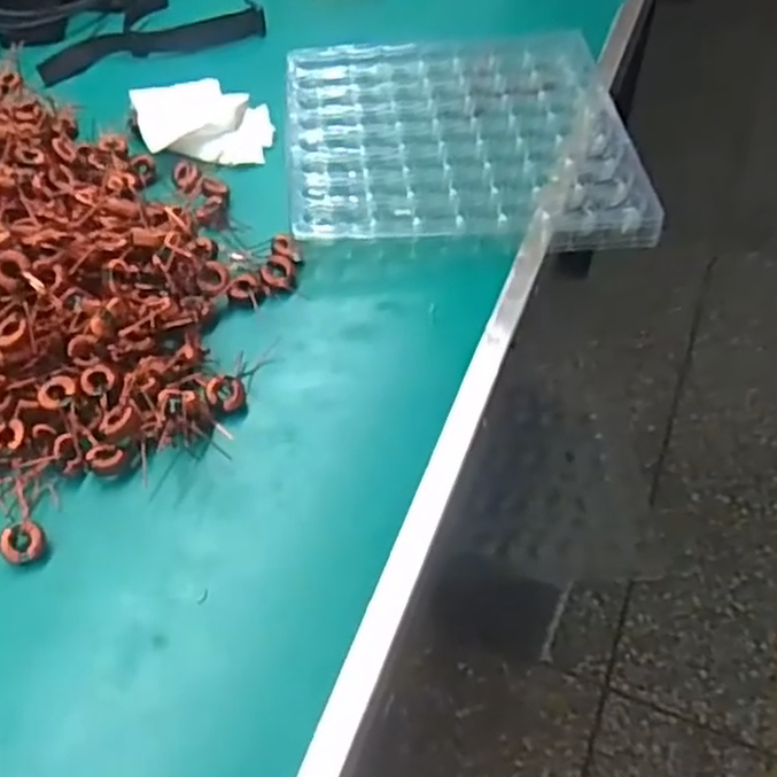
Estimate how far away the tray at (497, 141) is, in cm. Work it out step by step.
Endpoints: (286, 167), (636, 151)
Real size: about 31.1 cm
Apparent size = sqrt((636 - 286)^2 + (167 - 151)^2) = 350 px
Focal length: about 830 px
Depth = focal length * real size / apparent size = 830 * 31.1 / 350 = 73.8 cm
